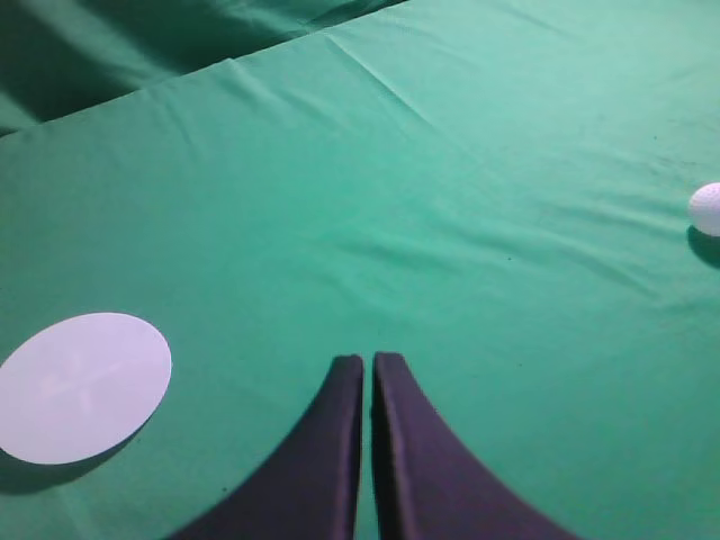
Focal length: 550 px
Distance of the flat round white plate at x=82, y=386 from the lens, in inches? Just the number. 15.1
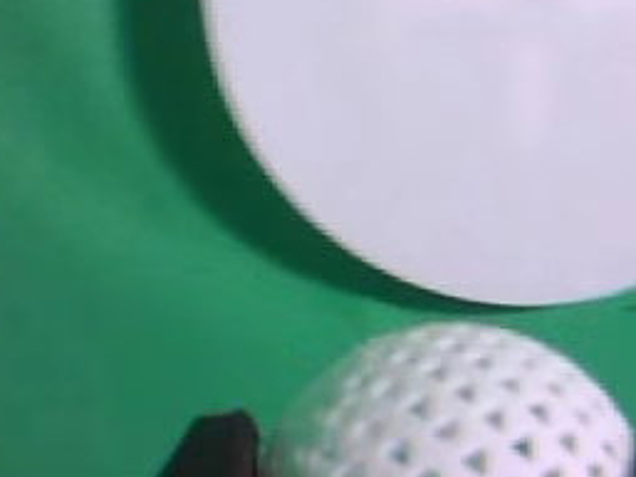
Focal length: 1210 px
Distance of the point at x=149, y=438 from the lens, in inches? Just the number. 10.4
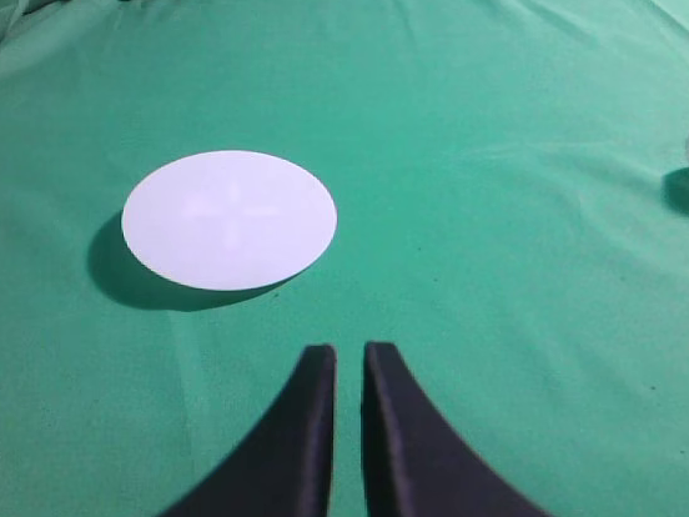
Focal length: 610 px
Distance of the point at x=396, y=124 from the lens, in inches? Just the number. 16.8
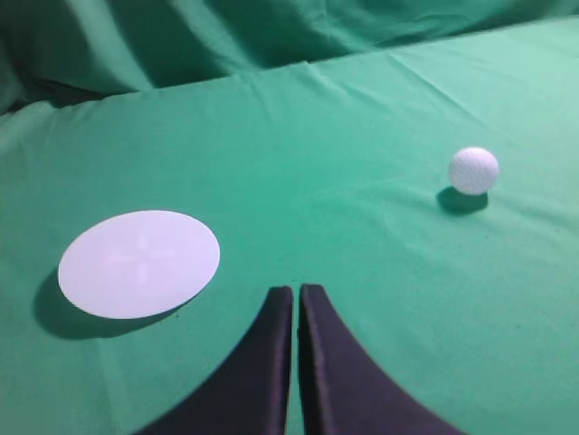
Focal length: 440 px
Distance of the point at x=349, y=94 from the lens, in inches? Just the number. 23.6
